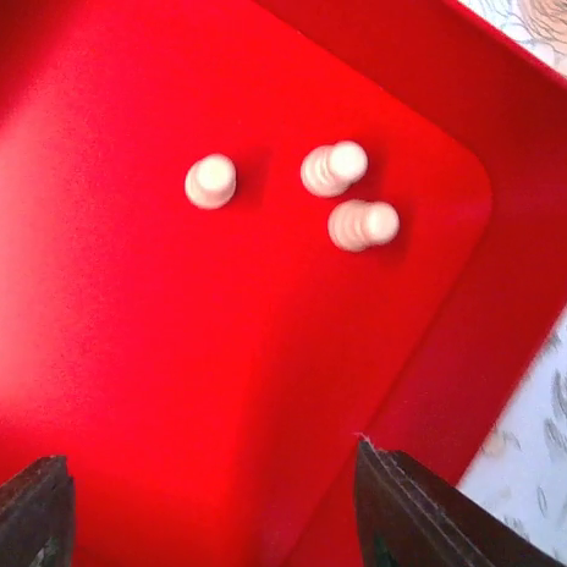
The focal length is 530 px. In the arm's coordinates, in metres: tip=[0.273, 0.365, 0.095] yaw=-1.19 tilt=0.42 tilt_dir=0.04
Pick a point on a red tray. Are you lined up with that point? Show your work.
Red tray: pixel (9, 310)
Going straight down, the gripper lands at: (193, 387)
Error right in the image ≈ -0.059 m
Error up in the image ≈ 0.027 m
Image right, in the arm's axes = (cos(yaw), sin(yaw)) = (cos(-1.19), sin(-1.19)) = (0.372, -0.928)
Image up, in the arm's axes = (-sin(yaw), cos(yaw)) = (0.928, 0.372)
Move = error right × image right + error up × image up = -0.059 × (0.372, -0.928) + 0.027 × (0.928, 0.372) = (0.003, 0.065) m
Goal = tip + move = (0.273, 0.365) + (0.003, 0.065) = (0.276, 0.430) m
Distance to move = √(0.003² + 0.065²) = 0.065 m
Lined up (within 0.02 m)? 0.065 ≥ 0.02, so no
